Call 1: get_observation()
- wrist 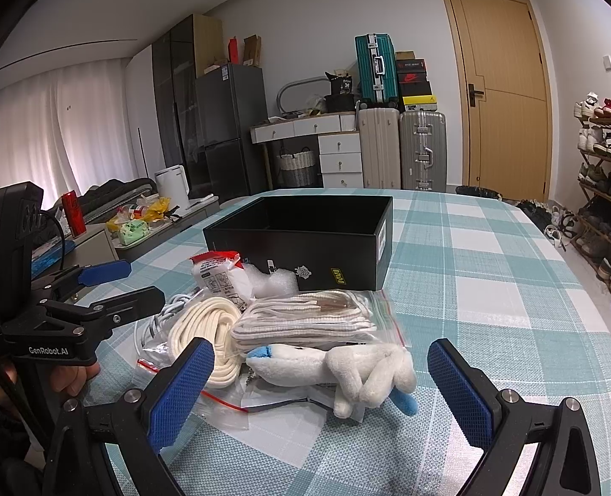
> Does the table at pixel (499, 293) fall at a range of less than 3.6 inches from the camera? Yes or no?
no
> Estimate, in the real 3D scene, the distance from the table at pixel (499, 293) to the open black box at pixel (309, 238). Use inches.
7.9 inches
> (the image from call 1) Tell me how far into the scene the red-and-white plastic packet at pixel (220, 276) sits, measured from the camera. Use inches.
8.3 inches
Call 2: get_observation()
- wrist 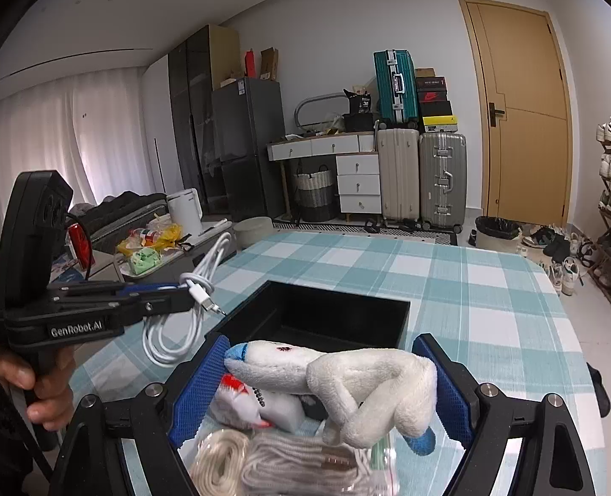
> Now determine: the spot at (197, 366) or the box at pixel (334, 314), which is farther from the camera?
the box at pixel (334, 314)
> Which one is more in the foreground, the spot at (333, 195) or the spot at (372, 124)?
the spot at (372, 124)
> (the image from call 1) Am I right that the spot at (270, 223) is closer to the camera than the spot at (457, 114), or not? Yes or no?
yes
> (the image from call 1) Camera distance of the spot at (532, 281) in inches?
8.2 inches
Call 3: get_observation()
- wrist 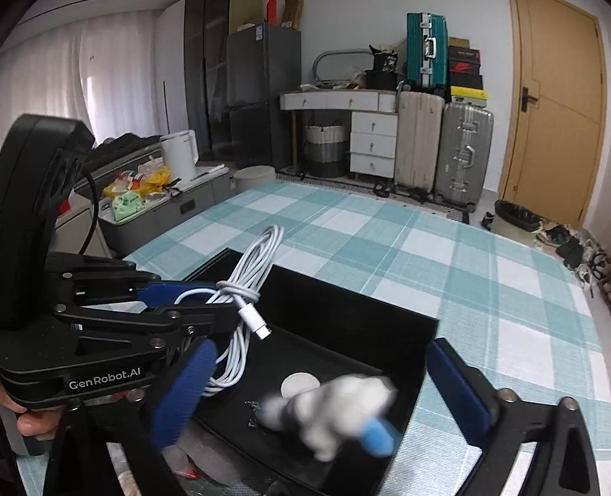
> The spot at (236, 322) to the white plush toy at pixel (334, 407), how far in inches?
3.2 inches
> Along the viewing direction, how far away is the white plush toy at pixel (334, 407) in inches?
4.1 inches
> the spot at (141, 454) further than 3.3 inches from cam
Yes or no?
no
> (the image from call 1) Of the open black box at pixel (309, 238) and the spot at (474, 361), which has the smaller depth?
the spot at (474, 361)
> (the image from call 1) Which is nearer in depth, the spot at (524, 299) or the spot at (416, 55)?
the spot at (524, 299)
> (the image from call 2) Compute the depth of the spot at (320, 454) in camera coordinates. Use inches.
5.6 inches
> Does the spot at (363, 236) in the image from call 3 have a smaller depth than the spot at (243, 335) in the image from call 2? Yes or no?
no
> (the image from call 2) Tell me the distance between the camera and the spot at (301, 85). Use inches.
87.6 inches
